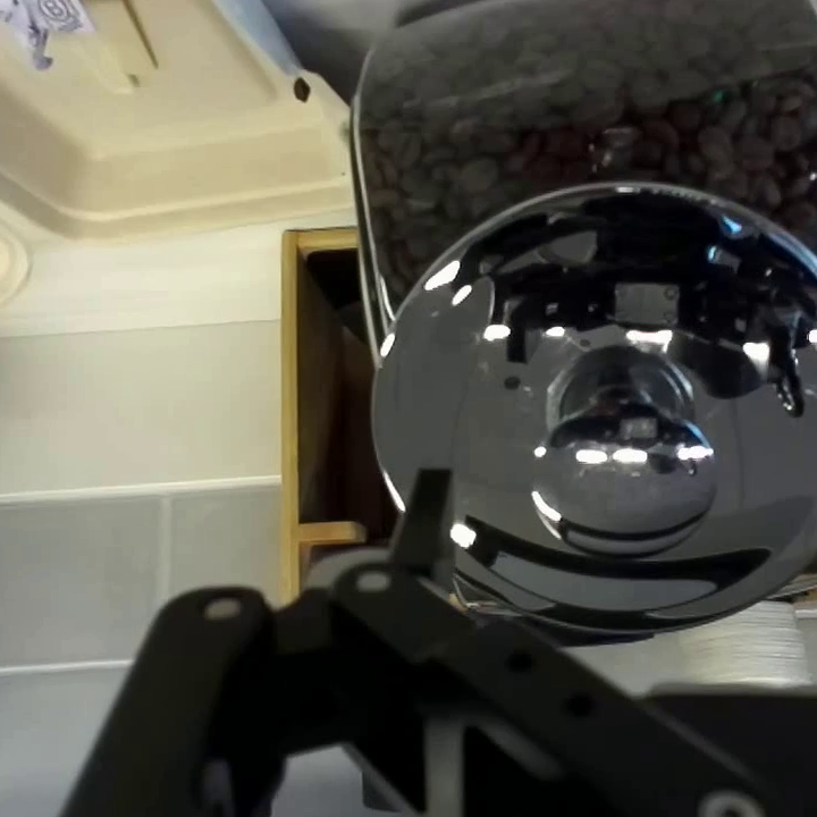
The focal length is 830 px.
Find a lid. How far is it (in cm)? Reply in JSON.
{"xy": [626, 372], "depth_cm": 20.1}
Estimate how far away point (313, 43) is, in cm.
28.3
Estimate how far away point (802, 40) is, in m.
0.21
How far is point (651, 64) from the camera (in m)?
0.22
